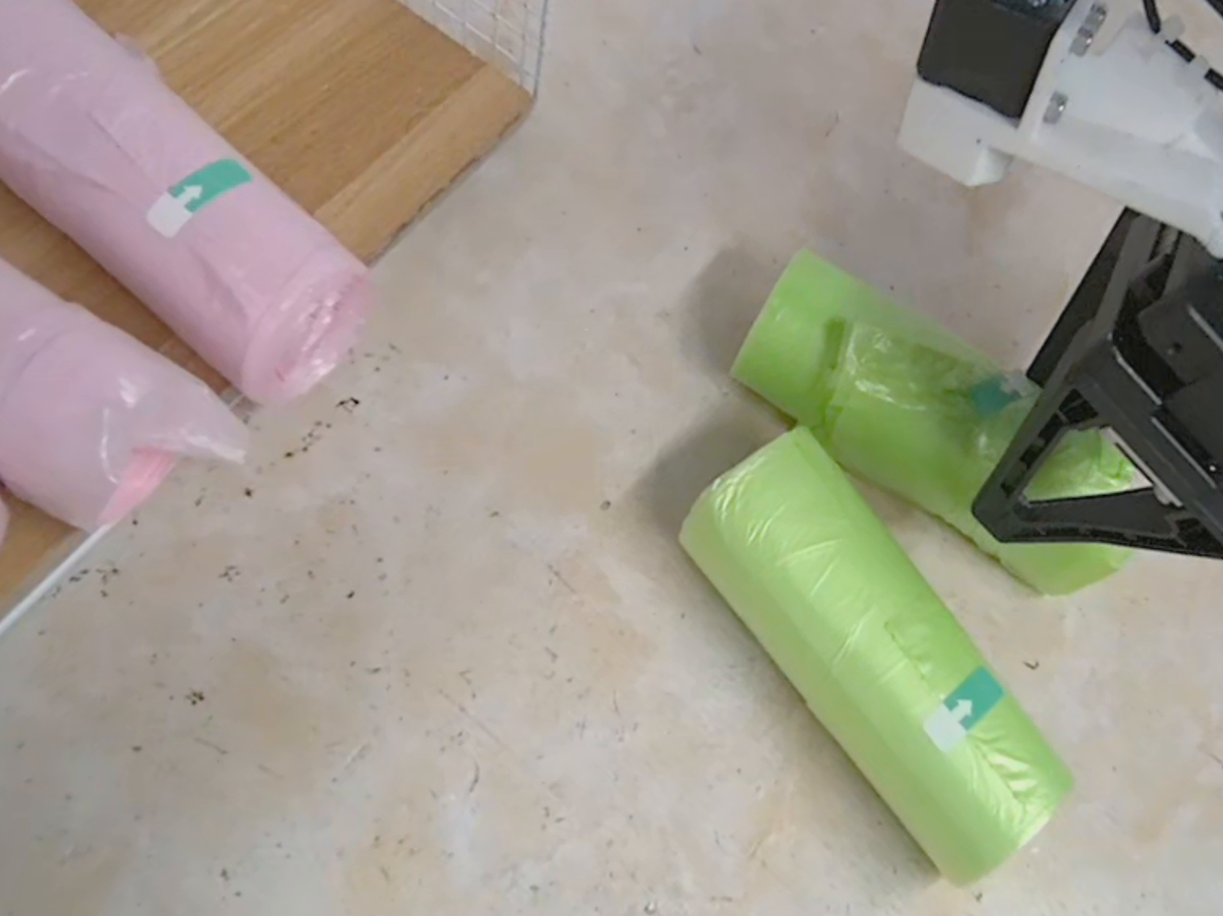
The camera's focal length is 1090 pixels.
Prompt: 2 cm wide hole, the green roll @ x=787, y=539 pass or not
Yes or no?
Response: no

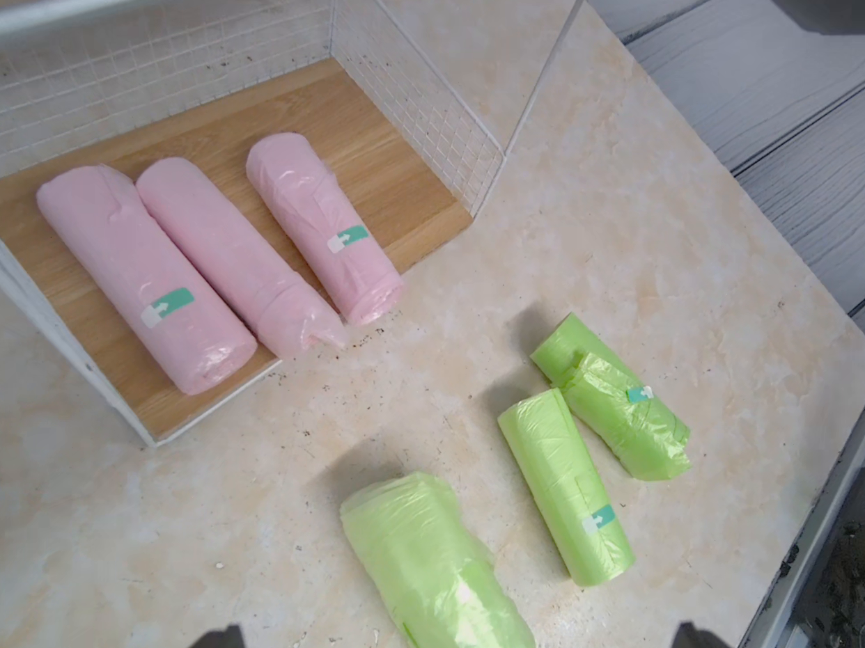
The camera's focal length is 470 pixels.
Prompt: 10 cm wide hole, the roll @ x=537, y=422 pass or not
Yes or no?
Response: yes

